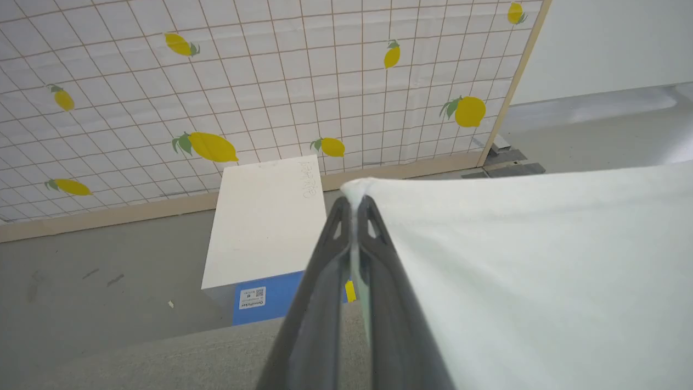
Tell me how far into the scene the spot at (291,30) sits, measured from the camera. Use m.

0.434 meters

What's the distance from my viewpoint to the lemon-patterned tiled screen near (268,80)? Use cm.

48.9 centimeters

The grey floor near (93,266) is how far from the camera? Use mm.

637 millimeters

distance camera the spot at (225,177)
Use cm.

60.5 centimeters

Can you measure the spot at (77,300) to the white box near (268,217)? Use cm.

50.6 centimeters

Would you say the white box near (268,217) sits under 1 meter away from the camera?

Yep

